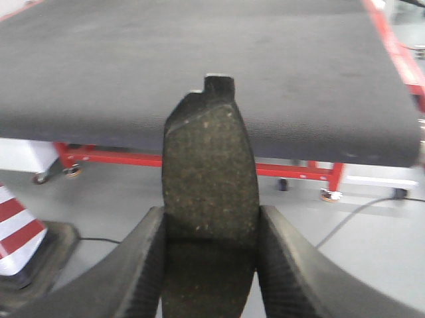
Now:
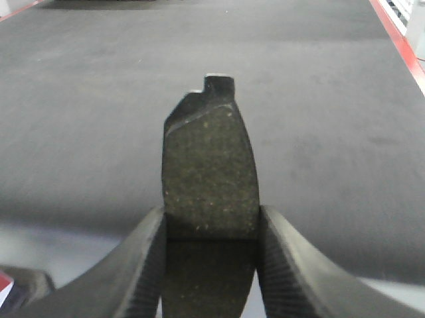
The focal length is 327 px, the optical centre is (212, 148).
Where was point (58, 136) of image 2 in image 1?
[106, 78]
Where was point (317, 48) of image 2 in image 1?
[308, 19]
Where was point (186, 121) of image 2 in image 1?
moved
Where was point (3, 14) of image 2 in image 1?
out of view
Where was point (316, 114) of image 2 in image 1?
[304, 61]
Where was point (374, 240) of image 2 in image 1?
[339, 128]
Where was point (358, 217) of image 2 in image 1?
[329, 116]
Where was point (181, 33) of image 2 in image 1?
[195, 11]
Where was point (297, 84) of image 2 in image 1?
[290, 43]
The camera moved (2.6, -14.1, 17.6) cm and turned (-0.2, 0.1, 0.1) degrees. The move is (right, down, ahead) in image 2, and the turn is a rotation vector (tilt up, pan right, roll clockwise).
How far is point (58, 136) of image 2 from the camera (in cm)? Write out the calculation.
Match in image 1: (106, 78)
Lens distortion: small
Without the rotation = (106, 78) rotated by (0.2, -0.1, -0.1) degrees = (105, 77)
Parallax in y = 77 - 136 = -59 px
Pixels from centre = 77 - 148 = -71 px
Depth = (focal length · move down - pixels from centre · move ahead) / parallax = (327 · (-14.1) - (-71) · 17.6) / (-59) = (-4610.7 - (-1249.6)) / (-59) = -3361.1 / (-59) = 57.0 cm
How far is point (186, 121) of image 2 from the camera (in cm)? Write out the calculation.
Match in image 1: it moved, so can't triangulate
Estimated depth ≈ 12.2 cm
